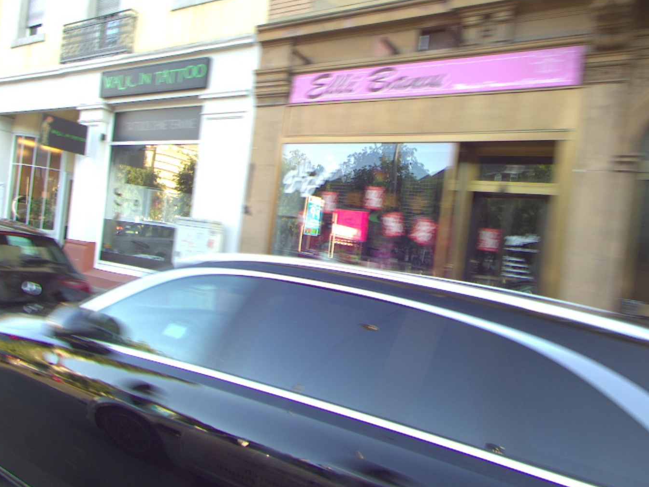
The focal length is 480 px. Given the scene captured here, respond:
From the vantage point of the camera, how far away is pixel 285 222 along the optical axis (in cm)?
734

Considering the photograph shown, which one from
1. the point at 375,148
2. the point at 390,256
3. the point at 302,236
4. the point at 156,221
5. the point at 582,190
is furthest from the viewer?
the point at 156,221

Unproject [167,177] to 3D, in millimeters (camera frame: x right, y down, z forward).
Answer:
(-4407, -1782, 13254)

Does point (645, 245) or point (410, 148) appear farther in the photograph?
point (410, 148)

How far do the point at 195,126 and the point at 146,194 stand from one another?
105 inches

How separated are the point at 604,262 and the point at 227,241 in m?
5.33

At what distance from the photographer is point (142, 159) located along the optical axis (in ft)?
41.0

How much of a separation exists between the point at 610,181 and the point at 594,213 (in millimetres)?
343

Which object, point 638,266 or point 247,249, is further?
point 247,249

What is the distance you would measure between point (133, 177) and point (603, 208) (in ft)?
35.4

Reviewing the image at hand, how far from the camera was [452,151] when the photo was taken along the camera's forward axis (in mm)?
5901

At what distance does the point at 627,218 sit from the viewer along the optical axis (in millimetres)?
5253

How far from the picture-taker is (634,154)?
4974 millimetres

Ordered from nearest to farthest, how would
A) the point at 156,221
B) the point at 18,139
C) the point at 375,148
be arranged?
the point at 375,148 < the point at 156,221 < the point at 18,139

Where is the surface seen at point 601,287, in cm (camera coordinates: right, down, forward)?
(290, 45, 506)

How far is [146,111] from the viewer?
947 cm

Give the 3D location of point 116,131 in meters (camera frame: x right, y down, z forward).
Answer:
(-4.30, -2.22, 9.80)

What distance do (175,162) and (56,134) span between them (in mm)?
4269

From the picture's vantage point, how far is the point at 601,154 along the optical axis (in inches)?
201

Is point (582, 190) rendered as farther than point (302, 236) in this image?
No

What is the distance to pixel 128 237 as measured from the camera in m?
10.4

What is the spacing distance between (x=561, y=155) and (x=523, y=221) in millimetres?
7094

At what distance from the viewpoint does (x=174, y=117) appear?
9.00m
